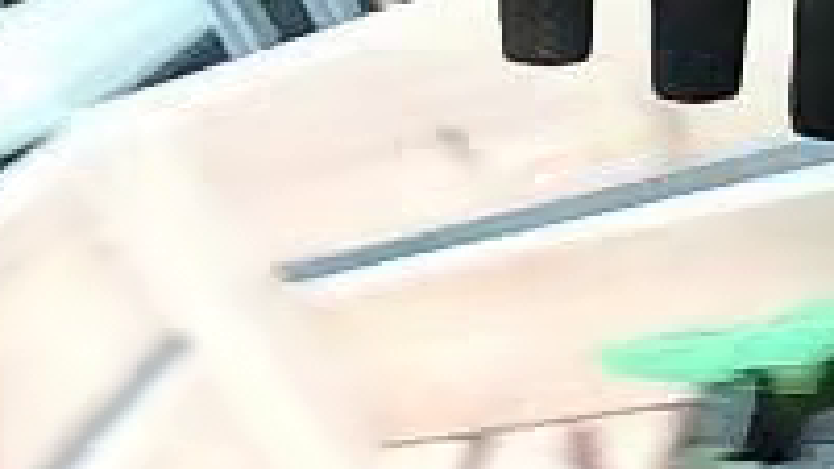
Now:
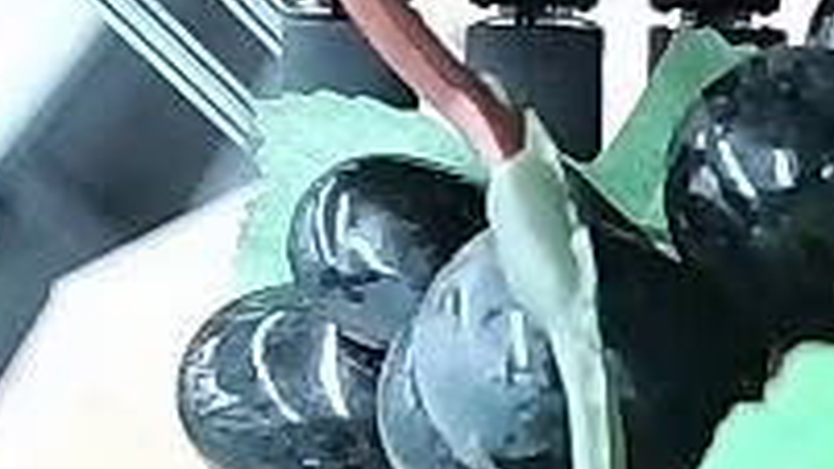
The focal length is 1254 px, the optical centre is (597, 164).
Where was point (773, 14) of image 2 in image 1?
out of view
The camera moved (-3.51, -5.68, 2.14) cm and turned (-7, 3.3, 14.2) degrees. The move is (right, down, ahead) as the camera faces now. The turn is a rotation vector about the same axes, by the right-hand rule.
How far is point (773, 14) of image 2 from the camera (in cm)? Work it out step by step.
In image 1: out of view, so can't triangulate
Estimated depth ≈ 13.2 cm
